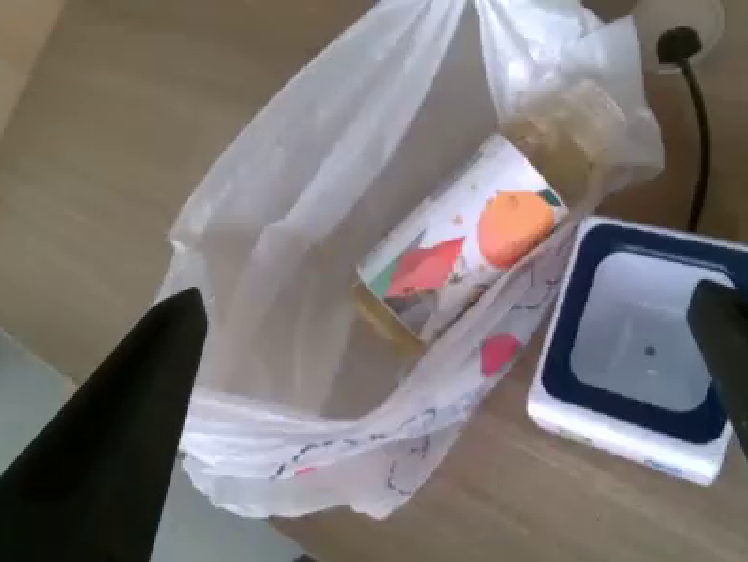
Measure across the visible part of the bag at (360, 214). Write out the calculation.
Physical size: about 21.0 cm
Edge pixels: (245, 128), (529, 341)
Apparent size = sqrt((529 - 245)^2 + (341 - 128)^2) = 355 px
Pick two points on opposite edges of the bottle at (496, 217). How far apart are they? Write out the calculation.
Physical size: about 5.9 cm
Edge pixels: (456, 173), (527, 251)
Apparent size = sqrt((527 - 456)^2 + (251 - 173)^2) = 105 px
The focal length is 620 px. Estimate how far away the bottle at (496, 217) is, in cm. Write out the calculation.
Depth = focal length * physical size / apparent size = 620 * 5.9 / 105 = 34.8 cm
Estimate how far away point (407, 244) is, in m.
0.343
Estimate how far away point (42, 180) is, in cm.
58.2
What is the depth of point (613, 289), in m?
0.289
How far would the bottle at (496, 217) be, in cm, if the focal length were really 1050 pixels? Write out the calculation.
Depth = focal length * physical size / apparent size = 1050 * 5.9 / 105 = 59.0 cm
